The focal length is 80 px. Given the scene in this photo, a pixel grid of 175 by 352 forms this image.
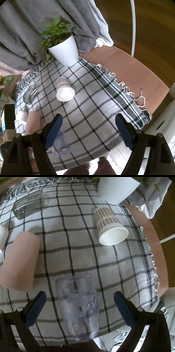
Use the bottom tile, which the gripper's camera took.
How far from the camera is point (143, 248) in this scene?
0.255 m

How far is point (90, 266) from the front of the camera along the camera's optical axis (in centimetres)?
19.3

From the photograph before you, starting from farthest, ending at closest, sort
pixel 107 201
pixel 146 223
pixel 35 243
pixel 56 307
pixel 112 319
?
1. pixel 146 223
2. pixel 107 201
3. pixel 112 319
4. pixel 56 307
5. pixel 35 243

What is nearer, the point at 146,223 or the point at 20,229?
the point at 20,229

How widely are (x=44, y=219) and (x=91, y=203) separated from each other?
16.9 centimetres

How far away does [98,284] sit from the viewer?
189 millimetres

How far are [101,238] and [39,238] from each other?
14.5 centimetres

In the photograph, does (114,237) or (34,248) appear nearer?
(34,248)

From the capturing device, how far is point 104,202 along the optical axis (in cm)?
25.5

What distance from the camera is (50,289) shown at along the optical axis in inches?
6.37

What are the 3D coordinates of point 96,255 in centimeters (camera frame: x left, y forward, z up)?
(-2.1, 20.2, 2.3)

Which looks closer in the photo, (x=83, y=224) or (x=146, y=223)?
(x=83, y=224)

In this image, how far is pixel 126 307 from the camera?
0.073 meters

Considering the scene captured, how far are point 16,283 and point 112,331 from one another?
25.5cm

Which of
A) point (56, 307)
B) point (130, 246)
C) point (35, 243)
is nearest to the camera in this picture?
point (35, 243)

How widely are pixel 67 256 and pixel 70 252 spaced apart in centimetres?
1.3

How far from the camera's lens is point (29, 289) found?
0.118 meters

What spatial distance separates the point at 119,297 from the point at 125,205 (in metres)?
0.405

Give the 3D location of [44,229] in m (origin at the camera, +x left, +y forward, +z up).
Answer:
(0.107, 0.183, 0.092)

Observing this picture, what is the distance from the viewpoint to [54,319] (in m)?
0.150

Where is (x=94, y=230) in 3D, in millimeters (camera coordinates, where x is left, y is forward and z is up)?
(-20, 215, 93)

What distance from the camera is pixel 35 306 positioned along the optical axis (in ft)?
0.227

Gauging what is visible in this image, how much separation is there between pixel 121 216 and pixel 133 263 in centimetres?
17.4
